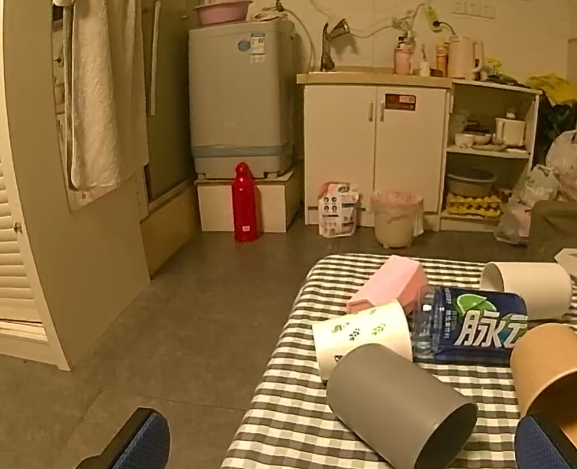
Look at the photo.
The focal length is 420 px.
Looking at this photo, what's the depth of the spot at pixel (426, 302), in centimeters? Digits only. 38.3
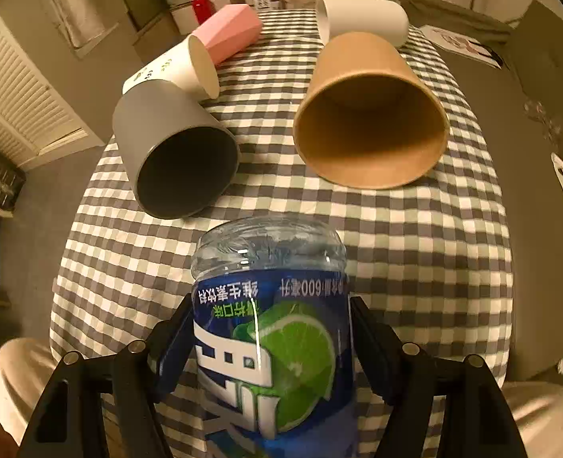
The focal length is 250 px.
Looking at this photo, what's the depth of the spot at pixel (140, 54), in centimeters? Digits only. 106.1
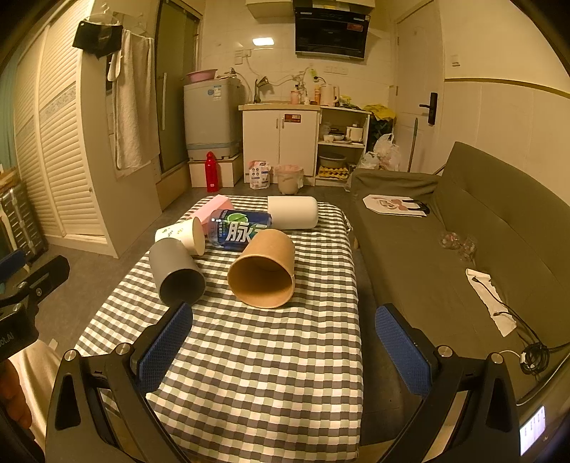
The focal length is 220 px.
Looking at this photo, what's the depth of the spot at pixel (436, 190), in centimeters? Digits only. 102.6
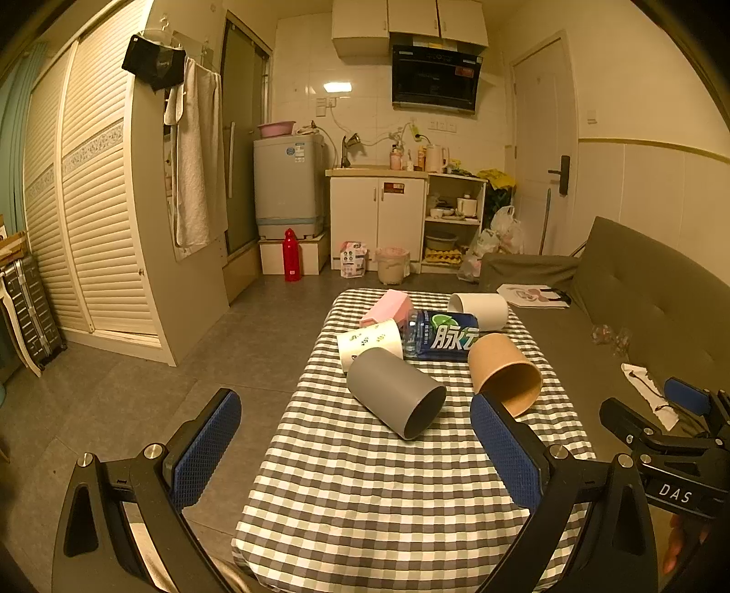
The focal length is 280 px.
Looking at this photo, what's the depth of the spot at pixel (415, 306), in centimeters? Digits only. 56.8
